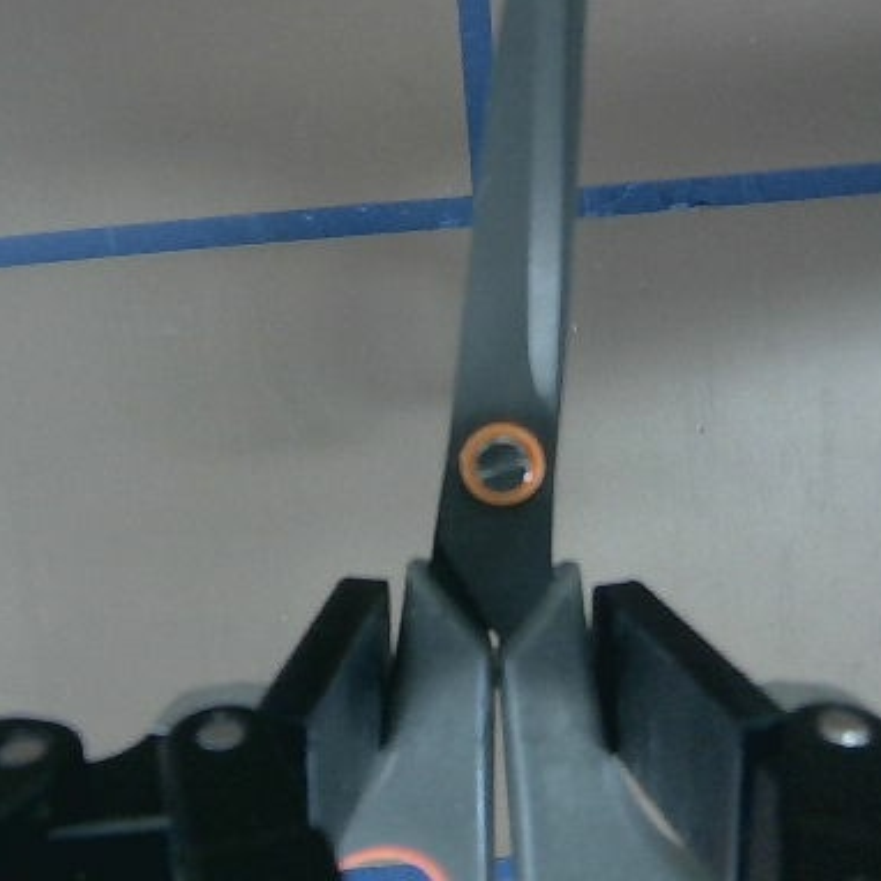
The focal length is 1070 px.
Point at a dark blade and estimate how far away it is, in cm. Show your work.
Position in the image: (494, 552)
Endpoints: (476, 207), (573, 213)
Apparent size = √((573 - 476)² + (213 - 207)²) = 97 px
Physical size ≈ 1.3 cm
Depth = focal length × physical size / apparent size = 1070 × 1.3 / 97 = 14.3 cm
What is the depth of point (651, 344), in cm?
35.0
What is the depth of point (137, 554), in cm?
36.7
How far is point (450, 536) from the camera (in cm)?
13.9
